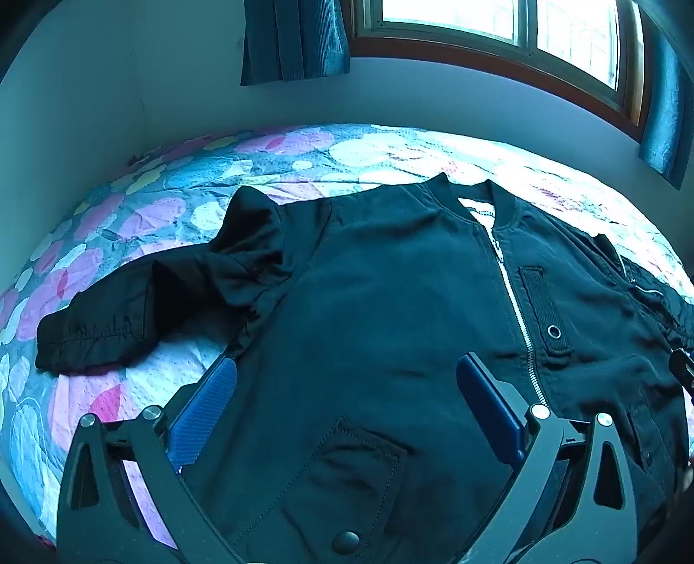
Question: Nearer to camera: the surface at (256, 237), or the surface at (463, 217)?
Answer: surface at (256, 237)

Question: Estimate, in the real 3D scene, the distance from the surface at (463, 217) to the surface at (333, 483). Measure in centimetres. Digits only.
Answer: 31.8

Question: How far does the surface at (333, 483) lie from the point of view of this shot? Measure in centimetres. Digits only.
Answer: 12.3

